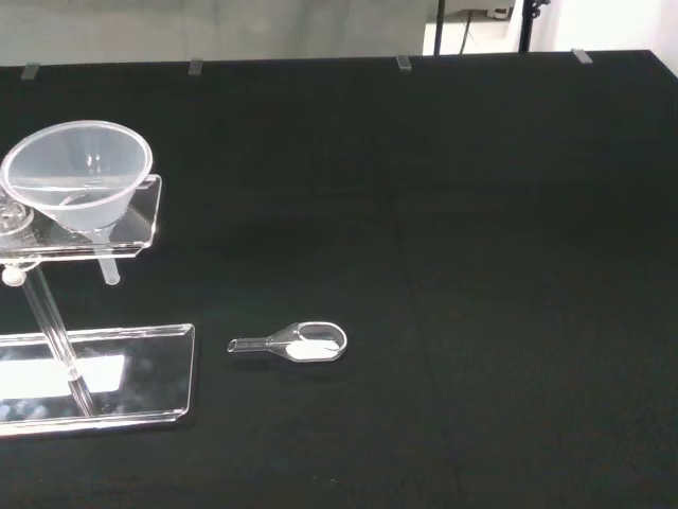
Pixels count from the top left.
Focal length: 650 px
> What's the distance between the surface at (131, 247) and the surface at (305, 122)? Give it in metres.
roughly 0.485 metres
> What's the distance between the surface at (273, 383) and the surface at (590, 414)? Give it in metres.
roughly 0.270 metres
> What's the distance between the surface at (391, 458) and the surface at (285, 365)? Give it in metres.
roughly 0.125 metres
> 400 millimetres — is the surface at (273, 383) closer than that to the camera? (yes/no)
no
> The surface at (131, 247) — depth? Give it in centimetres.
roughly 41.5 centimetres
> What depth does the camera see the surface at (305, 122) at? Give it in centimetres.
roughly 86.1 centimetres
